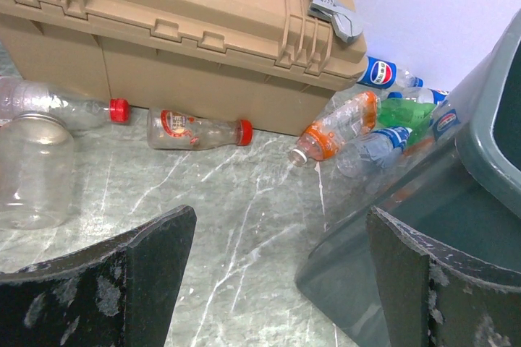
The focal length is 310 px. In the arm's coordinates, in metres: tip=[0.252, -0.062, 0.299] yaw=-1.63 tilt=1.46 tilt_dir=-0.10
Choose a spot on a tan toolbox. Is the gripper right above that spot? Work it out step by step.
Tan toolbox: at (223, 59)
Spot straight below the gripper: (201, 308)
Gap right in the picture ≈ -0.035 m (measured in the arm's xy plane; from this camera angle, the point appears right of the landing spot)
Gap up in the picture ≈ 0.245 m
Picture right, in the arm's axes = (cos(yaw), sin(yaw)) = (cos(-1.63), sin(-1.63)) = (-0.059, -0.998)
Picture up, in the arm's axes = (-sin(yaw), cos(yaw)) = (0.998, -0.059)
Move = gap right × picture right + gap up × picture up = -0.035 × (-0.059, -0.998) + 0.245 × (0.998, -0.059) = (0.247, 0.020) m
Target = tip + move = (0.252, -0.062) + (0.247, 0.020) = (0.499, -0.042) m
Distance to move = √(0.247² + 0.020²) = 0.248 m
Lined up (within 0.02 m)? 0.248 ≥ 0.02, so no
